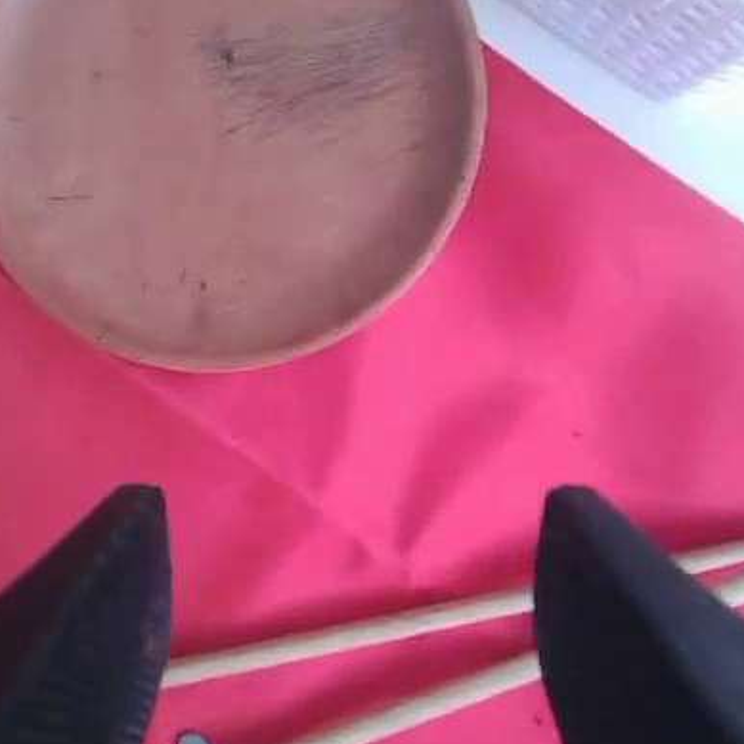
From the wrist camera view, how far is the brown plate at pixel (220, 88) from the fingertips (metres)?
Roughly 0.188 metres.
